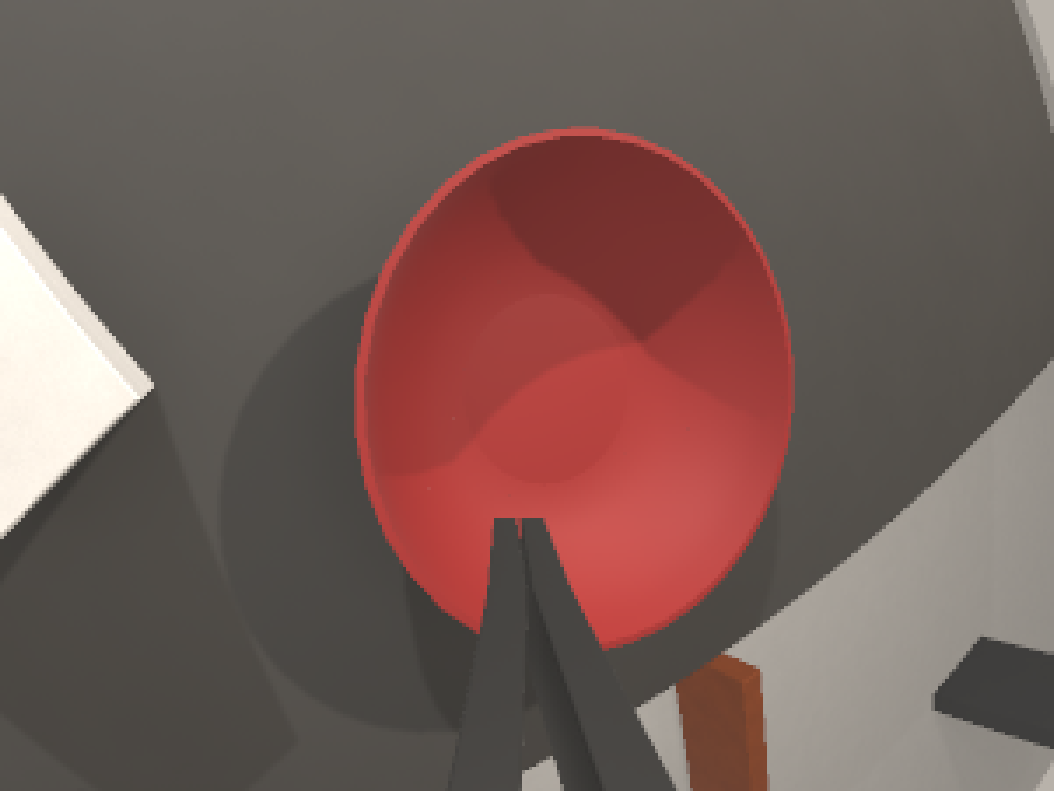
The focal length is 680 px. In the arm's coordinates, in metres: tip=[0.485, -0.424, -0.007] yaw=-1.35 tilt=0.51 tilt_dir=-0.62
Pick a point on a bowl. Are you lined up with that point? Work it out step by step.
Bowl: at (576, 379)
Where the gripper would land: (377, 477)
Gap right in the picture ~ 0.096 m
Gap up in the picture ~ 0.025 m
Picture right, in the arm's axes = (cos(yaw), sin(yaw)) = (cos(-1.35), sin(-1.35)) = (0.219, -0.976)
Picture up, in the arm's axes = (-sin(yaw), cos(yaw)) = (0.976, 0.219)
Move = gap right * picture right + gap up * picture up = 0.096 * (0.219, -0.976) + 0.025 * (0.976, 0.219) = (0.045, -0.088) m
Goal = tip + move = (0.485, -0.424) + (0.045, -0.088) = (0.530, -0.512) m
Length of the move = sqrt(0.045**2 + (-0.088)**2) = 0.099 m
Lined up (within 0.02 m)? 0.099 >= 0.02, so no
